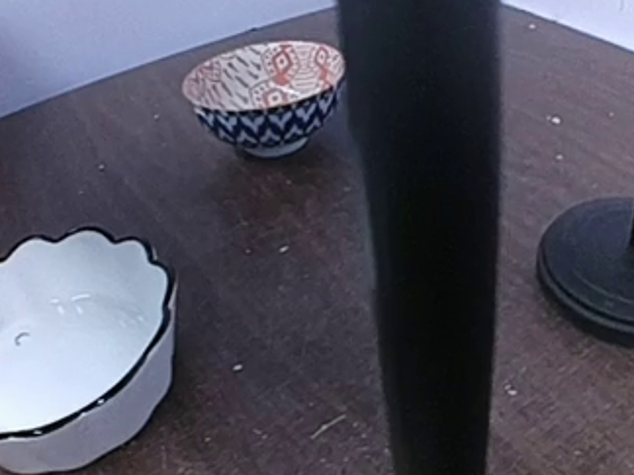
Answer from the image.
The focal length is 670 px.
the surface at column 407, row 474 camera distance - 7.3 cm
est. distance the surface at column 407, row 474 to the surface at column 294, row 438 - 21.6 cm
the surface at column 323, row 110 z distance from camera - 43.9 cm
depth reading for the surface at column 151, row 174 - 47.5 cm
